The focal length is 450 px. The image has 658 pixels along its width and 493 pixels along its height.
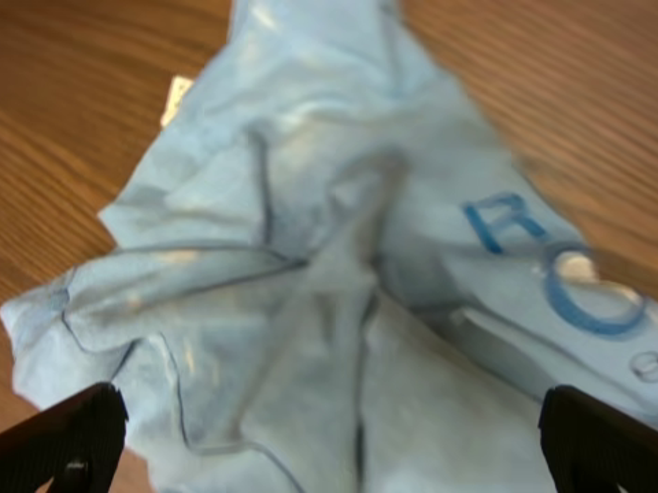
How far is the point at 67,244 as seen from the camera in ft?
0.799

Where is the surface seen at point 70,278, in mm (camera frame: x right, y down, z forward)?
(-118, 15, 204)

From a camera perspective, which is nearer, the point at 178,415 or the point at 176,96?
the point at 178,415

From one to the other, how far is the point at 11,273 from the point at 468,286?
248 mm

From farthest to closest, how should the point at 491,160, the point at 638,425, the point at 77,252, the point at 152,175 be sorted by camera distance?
the point at 77,252, the point at 152,175, the point at 491,160, the point at 638,425

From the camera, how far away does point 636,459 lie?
66mm

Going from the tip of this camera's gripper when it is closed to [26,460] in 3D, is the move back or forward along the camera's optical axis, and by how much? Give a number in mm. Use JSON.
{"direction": "back", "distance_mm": 29}

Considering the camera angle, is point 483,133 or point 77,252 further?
point 77,252

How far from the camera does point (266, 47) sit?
19.6 cm

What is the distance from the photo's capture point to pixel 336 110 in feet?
0.640

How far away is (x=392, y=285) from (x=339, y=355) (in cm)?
4.3

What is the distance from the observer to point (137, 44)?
22.4cm

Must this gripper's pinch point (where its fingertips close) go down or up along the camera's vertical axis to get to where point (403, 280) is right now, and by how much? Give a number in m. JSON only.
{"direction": "up", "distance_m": 0.019}

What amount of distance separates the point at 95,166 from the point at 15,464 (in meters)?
0.203

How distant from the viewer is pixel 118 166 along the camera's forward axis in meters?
0.233

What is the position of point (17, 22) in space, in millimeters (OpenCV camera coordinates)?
(-166, -119, 235)

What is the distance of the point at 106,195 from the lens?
0.772ft

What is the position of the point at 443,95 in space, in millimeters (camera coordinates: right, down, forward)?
(48, -64, 186)

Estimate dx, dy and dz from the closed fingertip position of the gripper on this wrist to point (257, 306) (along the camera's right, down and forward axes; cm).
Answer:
(-3.0, -1.0, 8.8)

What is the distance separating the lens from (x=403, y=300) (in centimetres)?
19.8

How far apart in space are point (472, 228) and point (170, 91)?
16.2 cm

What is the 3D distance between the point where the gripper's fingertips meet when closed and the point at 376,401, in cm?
8.2

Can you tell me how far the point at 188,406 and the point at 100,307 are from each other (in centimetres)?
5.5

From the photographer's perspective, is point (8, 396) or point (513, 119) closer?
point (513, 119)

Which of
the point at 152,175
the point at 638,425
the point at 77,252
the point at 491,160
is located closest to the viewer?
the point at 638,425

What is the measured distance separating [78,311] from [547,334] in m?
0.195

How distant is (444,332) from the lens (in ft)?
0.612
